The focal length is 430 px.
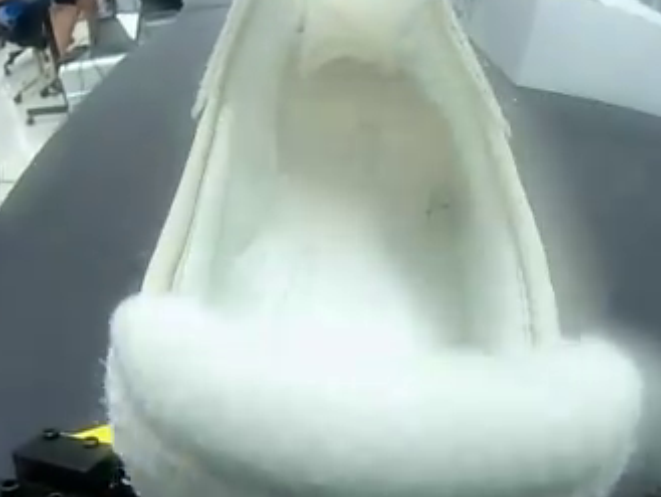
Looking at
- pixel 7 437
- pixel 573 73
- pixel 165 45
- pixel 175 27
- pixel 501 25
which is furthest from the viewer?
pixel 175 27

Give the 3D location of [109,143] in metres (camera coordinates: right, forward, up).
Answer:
(-0.145, 0.246, 0.069)

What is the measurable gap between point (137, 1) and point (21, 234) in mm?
2102

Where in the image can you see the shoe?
(376,282)

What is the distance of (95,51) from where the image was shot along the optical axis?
162.6cm

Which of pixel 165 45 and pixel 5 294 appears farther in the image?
pixel 165 45

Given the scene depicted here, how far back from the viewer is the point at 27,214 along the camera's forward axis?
0.199m

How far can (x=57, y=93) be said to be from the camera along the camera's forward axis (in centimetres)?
206.2

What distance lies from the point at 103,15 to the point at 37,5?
1.233ft

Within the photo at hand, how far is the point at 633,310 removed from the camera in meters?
0.163

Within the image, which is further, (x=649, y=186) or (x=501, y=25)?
(x=501, y=25)

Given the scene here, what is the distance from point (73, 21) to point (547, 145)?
2.402 m

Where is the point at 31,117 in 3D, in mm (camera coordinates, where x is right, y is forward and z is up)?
(-1678, 1864, 742)

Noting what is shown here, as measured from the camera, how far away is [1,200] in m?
1.375

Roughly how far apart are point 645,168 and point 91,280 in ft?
1.203

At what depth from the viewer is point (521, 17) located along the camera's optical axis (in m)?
0.301

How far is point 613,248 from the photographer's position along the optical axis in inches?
7.53

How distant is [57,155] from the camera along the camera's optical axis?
23.9 centimetres
